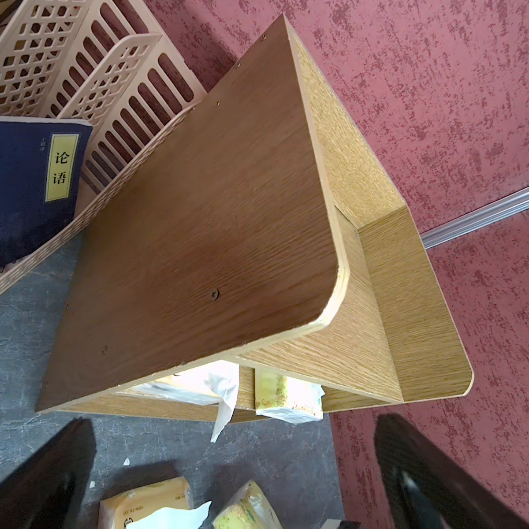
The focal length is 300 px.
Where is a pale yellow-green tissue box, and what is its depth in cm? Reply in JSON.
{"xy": [287, 397], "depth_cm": 35.9}
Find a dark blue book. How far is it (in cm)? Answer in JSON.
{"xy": [16, 158], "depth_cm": 31.3}
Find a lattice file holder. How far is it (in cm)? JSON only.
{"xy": [84, 59], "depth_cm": 40.2}
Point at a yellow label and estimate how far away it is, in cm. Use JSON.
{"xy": [64, 142], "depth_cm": 34.2}
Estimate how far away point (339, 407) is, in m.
0.415
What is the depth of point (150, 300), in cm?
24.8
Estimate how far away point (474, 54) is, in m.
0.470
